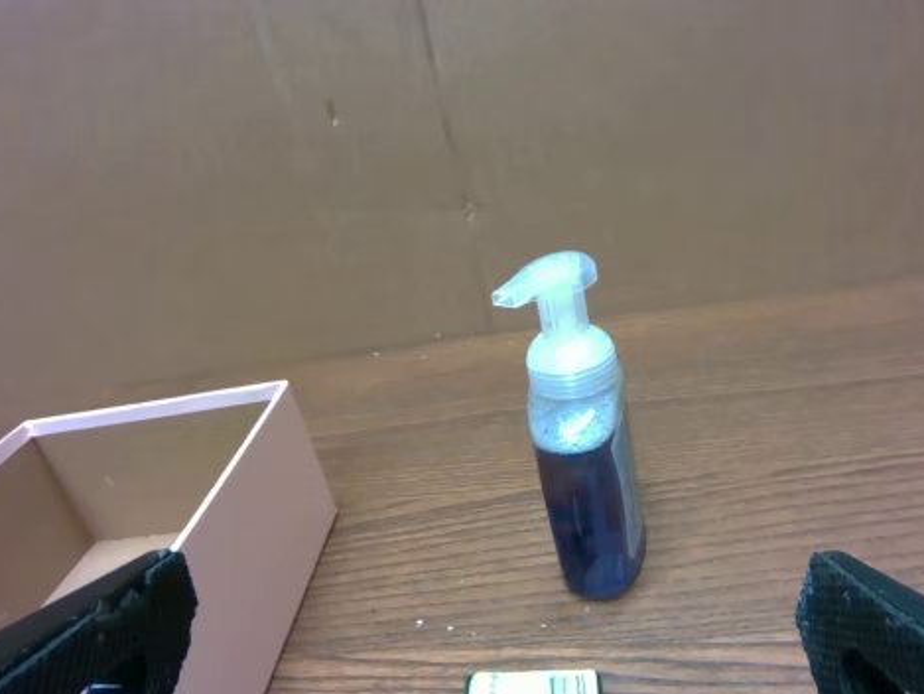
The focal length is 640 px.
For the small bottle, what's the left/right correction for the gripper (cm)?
right 3.9

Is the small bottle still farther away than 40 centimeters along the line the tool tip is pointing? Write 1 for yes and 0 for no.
0

